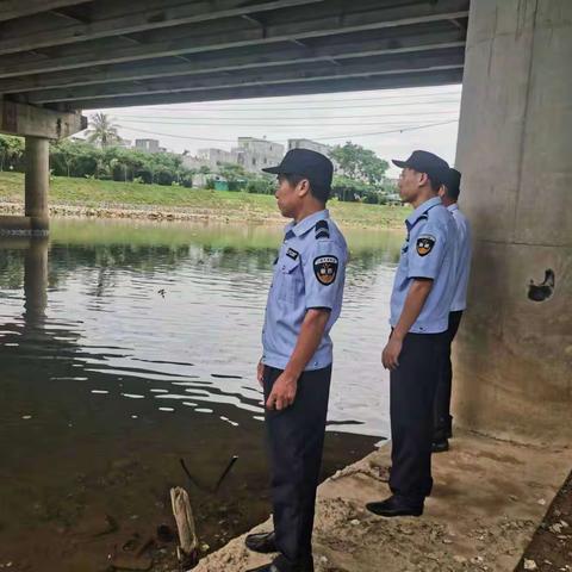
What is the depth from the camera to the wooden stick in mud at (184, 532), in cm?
303.9
